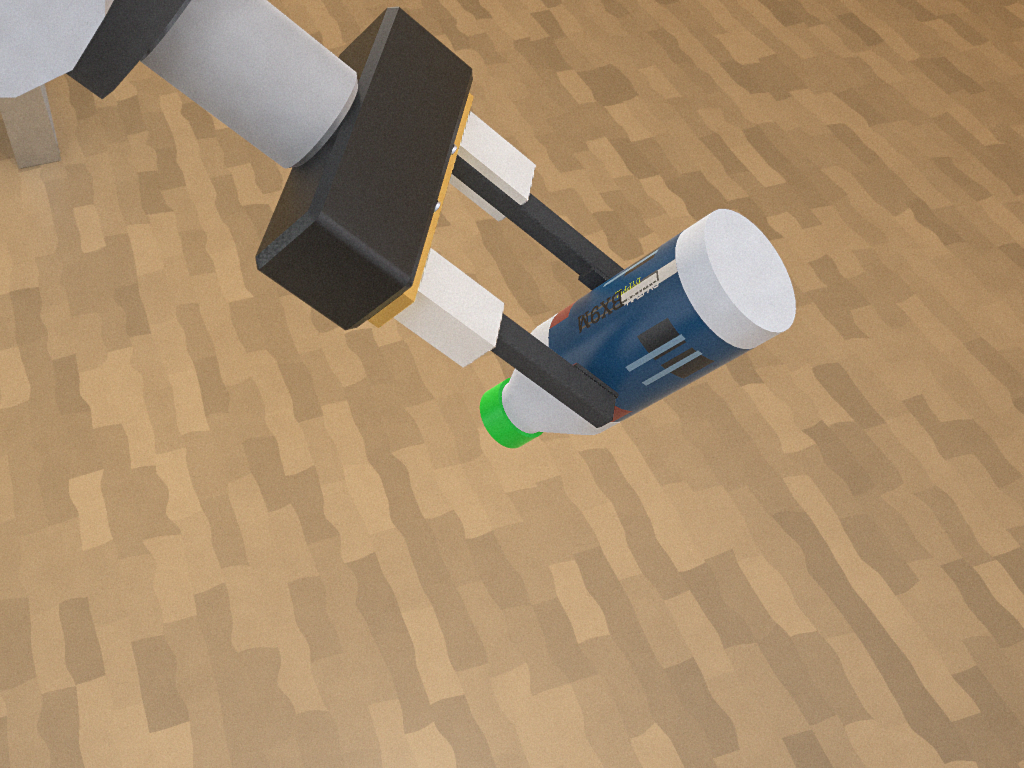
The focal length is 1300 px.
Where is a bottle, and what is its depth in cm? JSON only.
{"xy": [655, 327], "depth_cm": 50.7}
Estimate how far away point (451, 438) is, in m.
2.12
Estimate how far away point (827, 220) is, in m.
2.54
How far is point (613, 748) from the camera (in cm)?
171.1
